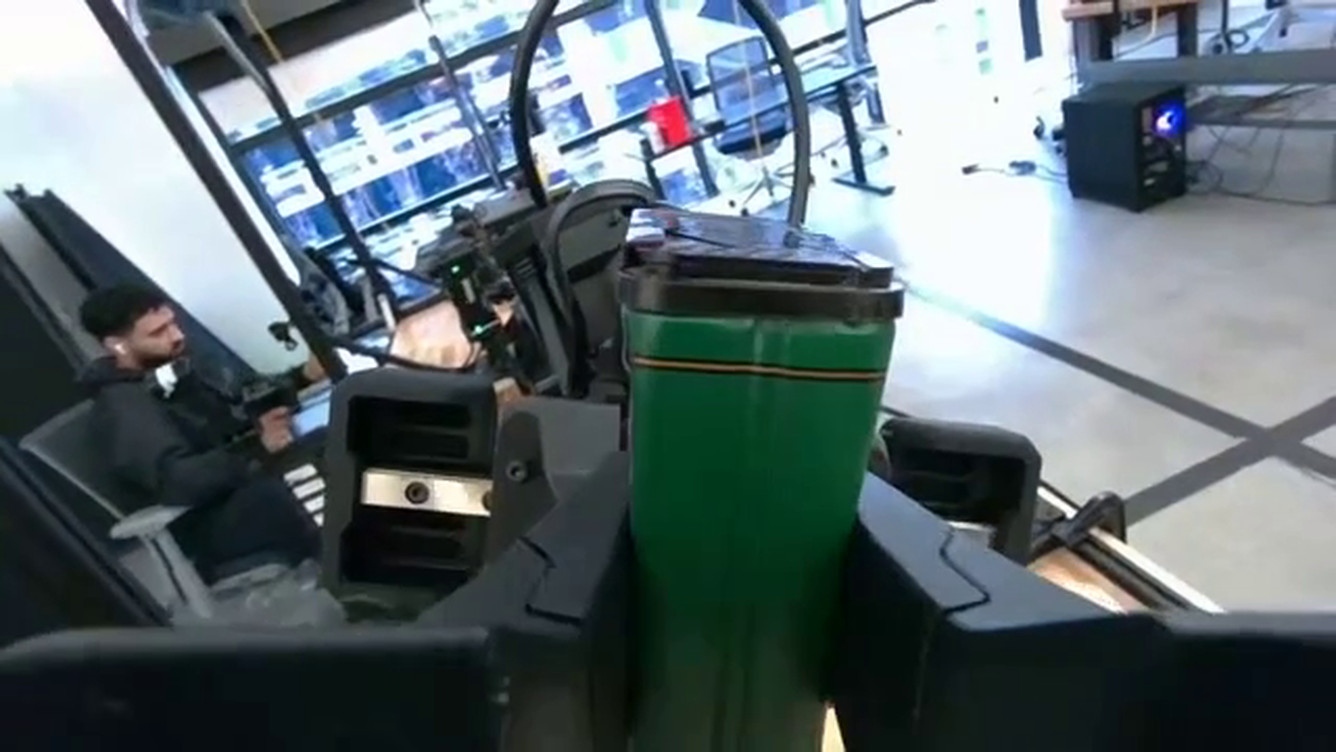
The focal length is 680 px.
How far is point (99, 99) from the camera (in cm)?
321.1
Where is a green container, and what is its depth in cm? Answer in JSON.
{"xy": [762, 310], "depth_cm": 7.0}
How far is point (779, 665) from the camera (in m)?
0.08
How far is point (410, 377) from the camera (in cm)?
17.2
